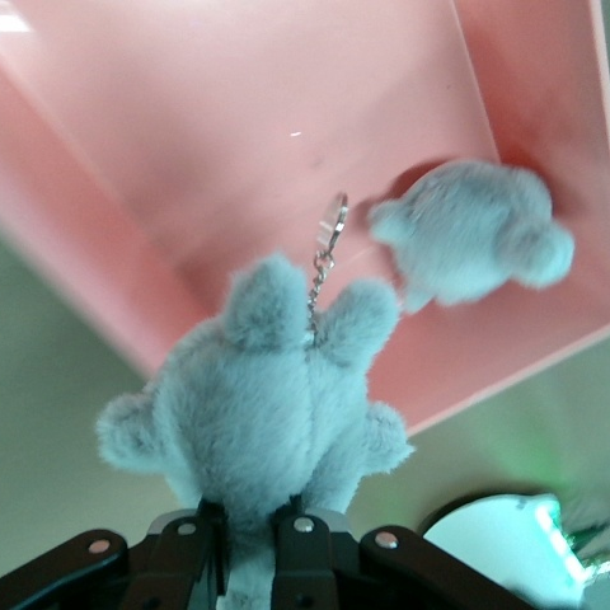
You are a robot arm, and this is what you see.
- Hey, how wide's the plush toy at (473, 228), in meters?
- I'd put it at 0.086 meters.
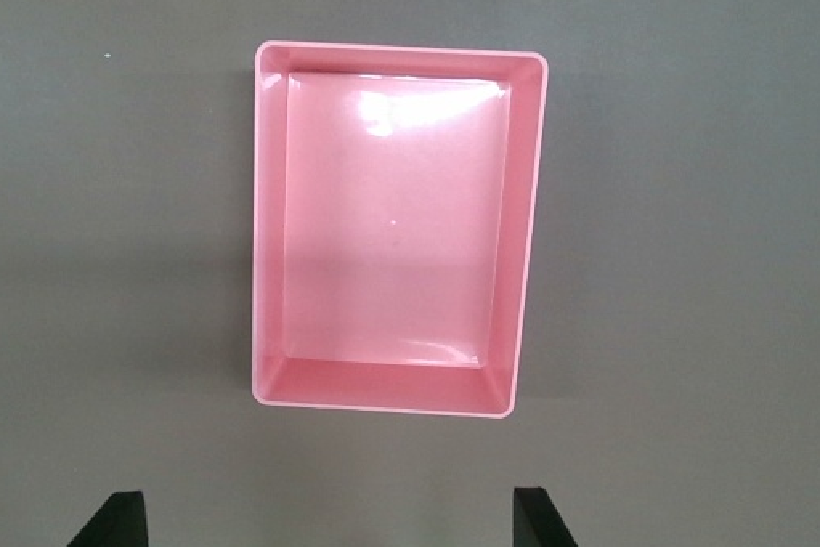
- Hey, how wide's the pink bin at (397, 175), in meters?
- I'd put it at 0.246 meters.
